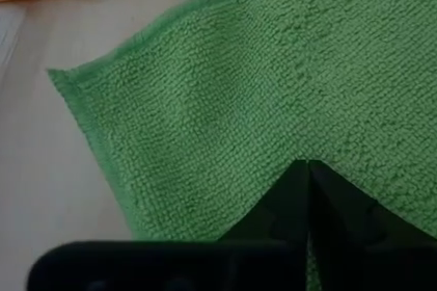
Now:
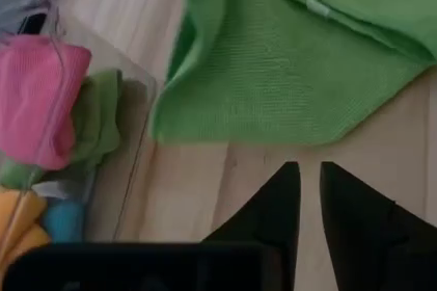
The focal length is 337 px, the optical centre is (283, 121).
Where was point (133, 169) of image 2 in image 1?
out of view
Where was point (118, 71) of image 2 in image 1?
out of view
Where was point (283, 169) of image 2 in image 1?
on the gripper
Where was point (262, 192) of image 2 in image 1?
on the gripper
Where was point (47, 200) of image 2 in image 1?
out of view
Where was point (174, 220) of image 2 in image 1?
out of view
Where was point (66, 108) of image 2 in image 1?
out of view
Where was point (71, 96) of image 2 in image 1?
out of view
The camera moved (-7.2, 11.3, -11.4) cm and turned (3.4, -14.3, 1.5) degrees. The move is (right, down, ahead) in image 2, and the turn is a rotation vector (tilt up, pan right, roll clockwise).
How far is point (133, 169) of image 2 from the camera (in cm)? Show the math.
Same point in image 1: out of view, so can't triangulate
Estimated depth ≈ 29.7 cm
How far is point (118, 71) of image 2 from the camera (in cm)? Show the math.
Same point in image 1: out of view, so can't triangulate
Estimated depth ≈ 33.0 cm
